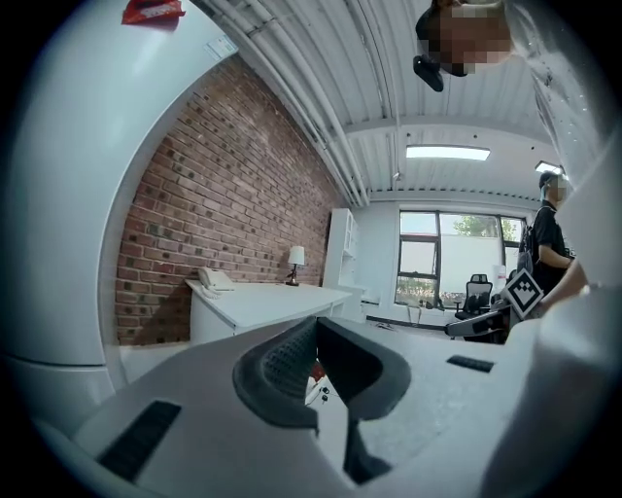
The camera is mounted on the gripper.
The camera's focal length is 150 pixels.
quick q: the desk @ x=261, y=298 under 100 cm from the cam?

Yep.

distance camera pixel x=222, y=187
Tell me briefly.

82.2 cm from the camera.

Can you tell how far pixel x=211, y=231 is from the camera? Answer in a sentence.

The camera is 79.6 cm from pixel x=211, y=231.

How far does the camera sit from pixel x=302, y=204? Answer in a sentence.

It's 165.9 cm away.

If you measured straight from the desk @ x=261, y=298 to pixel x=302, y=204 with a ruler, what would you get? Answer in a sentence.

The distance is about 122.3 cm.

I'd like the distance from the camera to pixel x=436, y=200. Answer in a sentence.

That's 268.0 cm.

